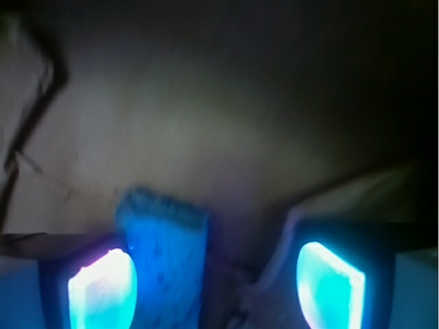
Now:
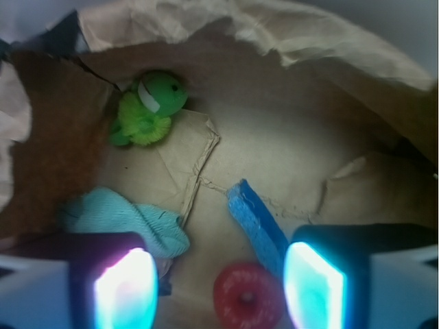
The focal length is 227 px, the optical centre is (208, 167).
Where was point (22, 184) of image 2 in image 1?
out of view
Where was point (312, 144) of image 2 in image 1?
[247, 87]
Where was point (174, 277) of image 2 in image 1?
out of view
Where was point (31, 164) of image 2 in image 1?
out of view
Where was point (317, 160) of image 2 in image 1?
[252, 126]
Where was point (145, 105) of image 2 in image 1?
out of view
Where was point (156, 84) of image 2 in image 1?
out of view
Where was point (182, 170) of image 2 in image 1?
out of view
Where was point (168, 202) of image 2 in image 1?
out of view
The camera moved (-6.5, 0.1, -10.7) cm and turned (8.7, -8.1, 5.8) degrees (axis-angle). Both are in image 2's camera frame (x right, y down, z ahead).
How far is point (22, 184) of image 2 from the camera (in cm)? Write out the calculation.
Match in image 1: out of view, so can't triangulate
Estimated depth: about 15.7 cm
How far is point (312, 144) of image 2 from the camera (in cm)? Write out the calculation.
Match in image 1: (247, 87)
Lens distortion: small
Without the rotation = (247, 87) rotated by (-8.7, 8.1, -5.8) degrees = (272, 117)
Shift in x = 272 - 312 = -40 px
Pixels from centre = 272 - 208 = 64 px
Depth = (focal length * move right - pixels from centre * move ahead) / shift = (227 * (-6.5) - 64 * (-10.7)) / (-40) = (-1475.5 - (-684.8)) / (-40) = -790.7 / (-40) = 19.8 cm
